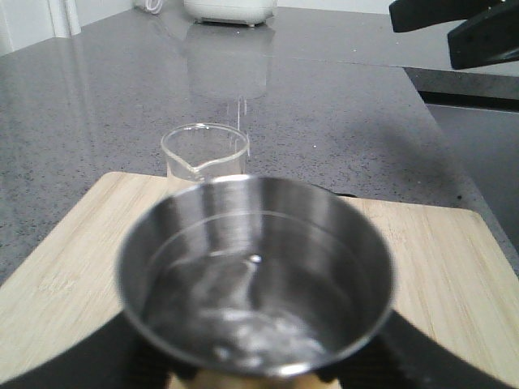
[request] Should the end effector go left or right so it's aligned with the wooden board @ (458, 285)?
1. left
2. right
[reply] 2.
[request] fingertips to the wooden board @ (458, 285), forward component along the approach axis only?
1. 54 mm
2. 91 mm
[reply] 2.
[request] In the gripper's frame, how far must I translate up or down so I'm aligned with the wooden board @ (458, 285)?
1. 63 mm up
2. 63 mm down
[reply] 2.
